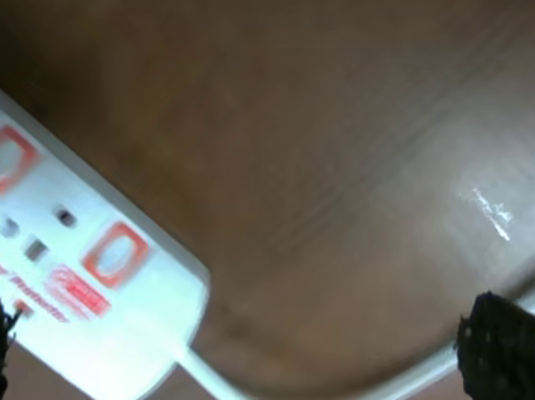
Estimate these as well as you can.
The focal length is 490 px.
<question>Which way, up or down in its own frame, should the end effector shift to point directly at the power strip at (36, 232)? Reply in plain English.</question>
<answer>Move down.</answer>
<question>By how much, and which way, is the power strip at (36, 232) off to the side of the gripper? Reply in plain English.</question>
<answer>Should be 76 mm to the left.</answer>
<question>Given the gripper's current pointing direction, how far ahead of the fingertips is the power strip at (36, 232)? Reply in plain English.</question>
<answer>About 76 mm, forward only.</answer>
